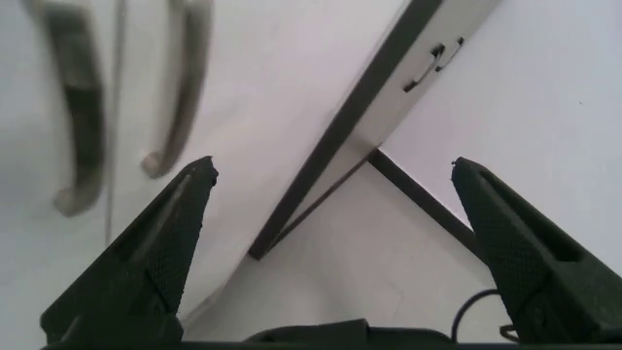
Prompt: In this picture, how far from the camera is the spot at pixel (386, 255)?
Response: Close to 0.937 meters.

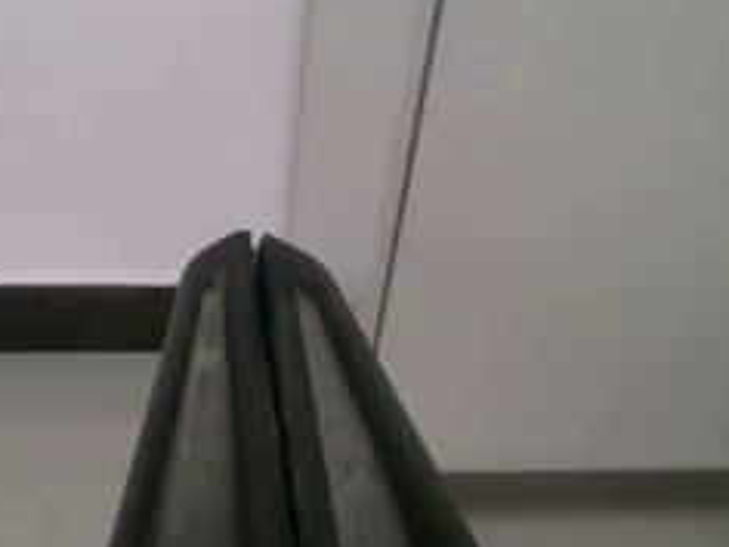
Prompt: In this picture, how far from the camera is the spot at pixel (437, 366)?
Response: Close to 0.503 meters.

